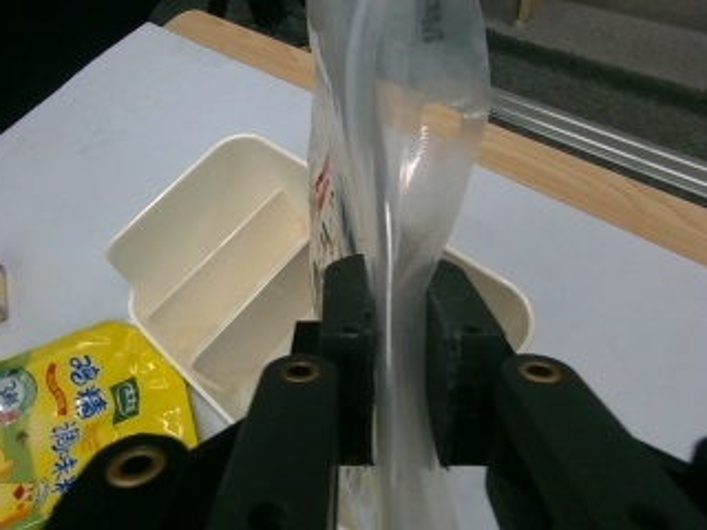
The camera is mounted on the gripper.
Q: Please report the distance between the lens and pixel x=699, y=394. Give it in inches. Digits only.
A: 11.0
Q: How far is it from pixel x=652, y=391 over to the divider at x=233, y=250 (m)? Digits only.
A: 0.275
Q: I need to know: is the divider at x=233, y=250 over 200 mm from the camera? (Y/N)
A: Y
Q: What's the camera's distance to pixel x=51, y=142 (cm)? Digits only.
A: 50.2
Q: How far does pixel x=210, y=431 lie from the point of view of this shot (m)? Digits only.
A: 0.317
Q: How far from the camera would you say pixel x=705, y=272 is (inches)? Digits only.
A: 12.4
